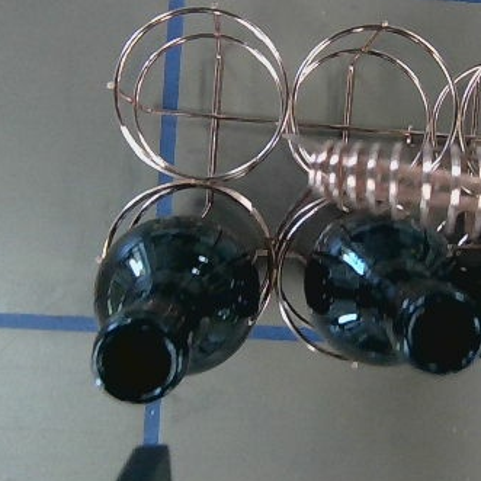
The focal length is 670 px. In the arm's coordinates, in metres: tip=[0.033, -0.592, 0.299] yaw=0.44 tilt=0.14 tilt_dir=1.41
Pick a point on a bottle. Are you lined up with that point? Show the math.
Bottle: pixel (162, 260)
Spot straight below the gripper: (324, 346)
Offset right in the picture ≈ -0.068 m
Offset up in the picture ≈ 0.042 m
Picture right, in the arm's axes = (cos(yaw), sin(yaw)) = (cos(0.44), sin(0.44)) = (0.905, 0.426)
Picture up, in the arm's axes = (-sin(yaw), cos(yaw)) = (-0.426, 0.905)
Move = offset right × picture right + offset up × picture up = -0.068 × (0.905, 0.426) + 0.042 × (-0.426, 0.905) = (-0.079, 0.009) m
Target = tip + move = (0.033, -0.592) + (-0.079, 0.009) = (-0.046, -0.583) m
Distance to move = √((-0.079)² + 0.009²) = 0.080 m
Lined up (within 0.02 m)? 0.080 ≥ 0.02, so no
